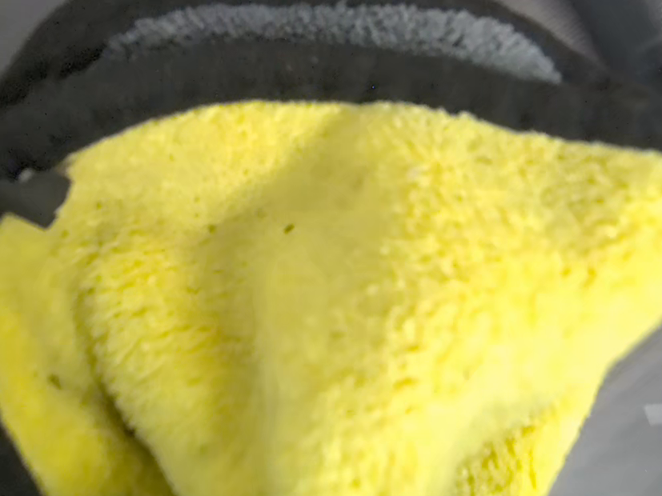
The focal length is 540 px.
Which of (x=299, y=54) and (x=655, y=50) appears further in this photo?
(x=655, y=50)

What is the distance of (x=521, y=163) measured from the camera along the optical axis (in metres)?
0.072

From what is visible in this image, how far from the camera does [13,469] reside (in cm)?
8.8

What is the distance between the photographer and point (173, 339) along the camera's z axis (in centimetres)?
8.2

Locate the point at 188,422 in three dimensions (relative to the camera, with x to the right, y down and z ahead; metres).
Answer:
(-0.021, 0.023, 0.080)

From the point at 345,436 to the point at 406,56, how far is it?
49 millimetres

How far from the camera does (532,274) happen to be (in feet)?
0.225

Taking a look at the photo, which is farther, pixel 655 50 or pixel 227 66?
pixel 655 50

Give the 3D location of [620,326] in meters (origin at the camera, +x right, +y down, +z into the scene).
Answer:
(0.036, 0.009, 0.071)

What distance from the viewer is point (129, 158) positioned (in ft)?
0.273

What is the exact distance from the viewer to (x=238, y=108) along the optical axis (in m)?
0.082

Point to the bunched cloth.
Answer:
(341, 307)

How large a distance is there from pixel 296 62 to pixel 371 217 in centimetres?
2.6

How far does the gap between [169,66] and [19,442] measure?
0.062 metres

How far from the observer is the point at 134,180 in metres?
0.084

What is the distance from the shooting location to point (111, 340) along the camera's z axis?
8.3 cm
